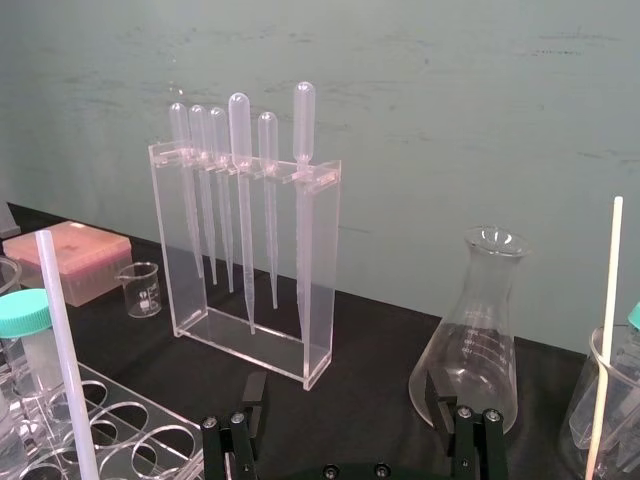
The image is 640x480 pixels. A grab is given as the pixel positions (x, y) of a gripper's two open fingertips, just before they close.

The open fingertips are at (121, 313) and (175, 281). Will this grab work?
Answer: Yes

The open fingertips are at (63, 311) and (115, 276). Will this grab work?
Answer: No

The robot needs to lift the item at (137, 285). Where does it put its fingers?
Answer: [[121, 289], [165, 298]]

